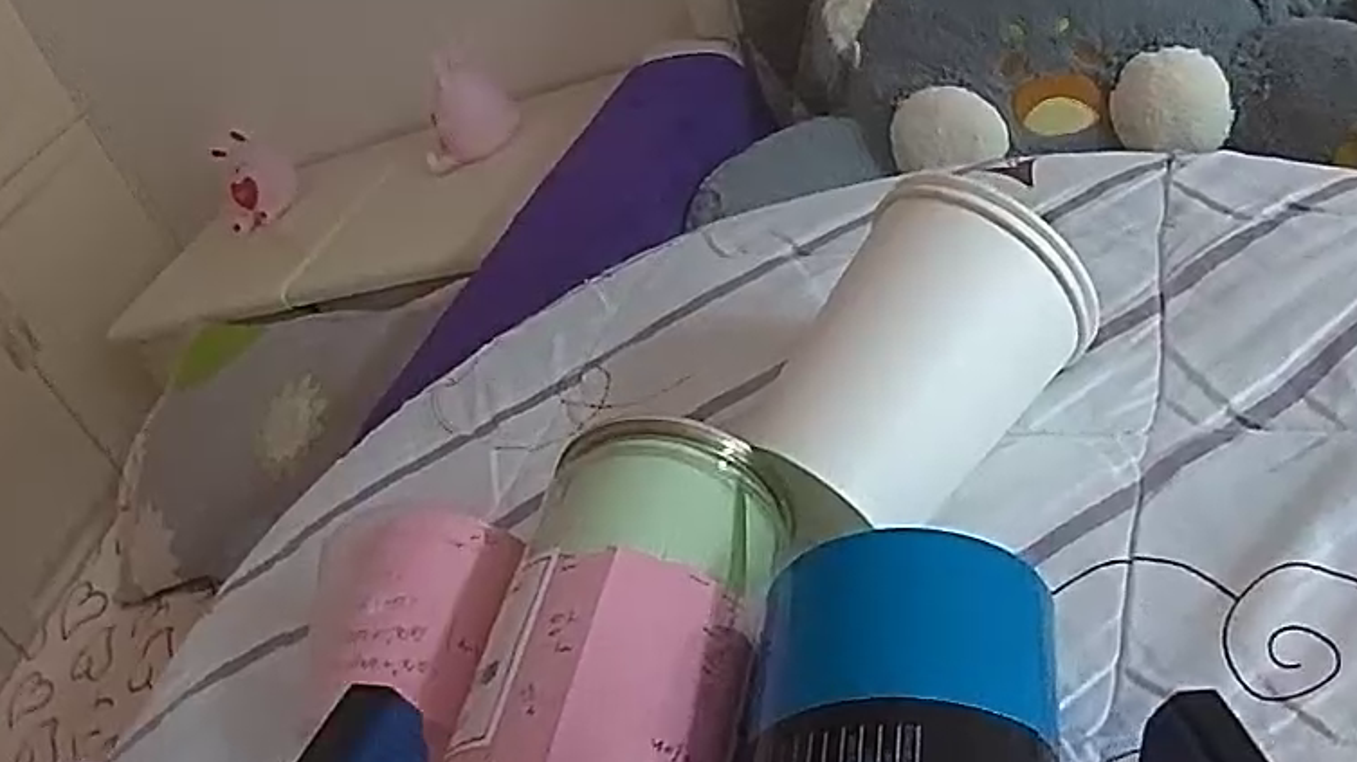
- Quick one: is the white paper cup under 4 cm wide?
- No
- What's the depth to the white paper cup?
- Approximately 29.1 cm
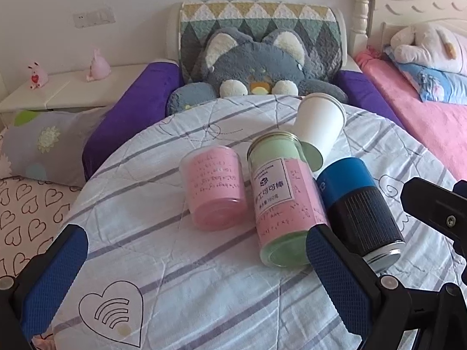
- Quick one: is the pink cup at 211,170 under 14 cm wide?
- Yes
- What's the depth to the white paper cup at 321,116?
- Approximately 31.3 cm
